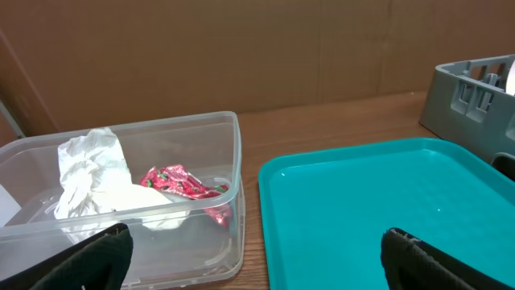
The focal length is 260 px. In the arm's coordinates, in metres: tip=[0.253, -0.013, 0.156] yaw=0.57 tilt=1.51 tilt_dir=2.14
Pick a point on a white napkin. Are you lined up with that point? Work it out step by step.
White napkin: pixel (100, 190)
Spot straight below the gripper: below the picture
Error right in the picture ≈ -0.204 m
Error up in the picture ≈ 0.183 m
Picture right, in the arm's axes = (cos(yaw), sin(yaw)) = (cos(0.57), sin(0.57)) = (0.842, 0.540)
Picture up, in the arm's axes = (-sin(yaw), cos(yaw)) = (-0.540, 0.842)
Move = error right × picture right + error up × picture up = -0.204 × (0.842, 0.540) + 0.183 × (-0.540, 0.842) = (-0.271, 0.044) m
Goal = tip + move = (0.253, -0.013) + (-0.271, 0.044) = (-0.018, 0.031) m
Distance to move = √((-0.271)² + 0.044²) = 0.275 m
Lined up (within 0.02 m)? 0.275 ≥ 0.02, so no
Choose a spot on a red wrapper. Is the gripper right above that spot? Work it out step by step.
Red wrapper: pixel (170, 180)
Spot straight below the gripper: below the picture
Error right in the picture ≈ -0.128 m
Error up in the picture ≈ 0.214 m
Picture right, in the arm's axes = (cos(yaw), sin(yaw)) = (cos(0.57), sin(0.57)) = (0.842, 0.540)
Picture up, in the arm's axes = (-sin(yaw), cos(yaw)) = (-0.540, 0.842)
Move = error right × picture right + error up × picture up = -0.128 × (0.842, 0.540) + 0.214 × (-0.540, 0.842) = (-0.223, 0.111) m
Goal = tip + move = (0.253, -0.013) + (-0.223, 0.111) = (0.030, 0.098) m
Distance to move = √((-0.223)² + 0.111²) = 0.249 m
Lined up (within 0.02 m)? 0.249 ≥ 0.02, so no
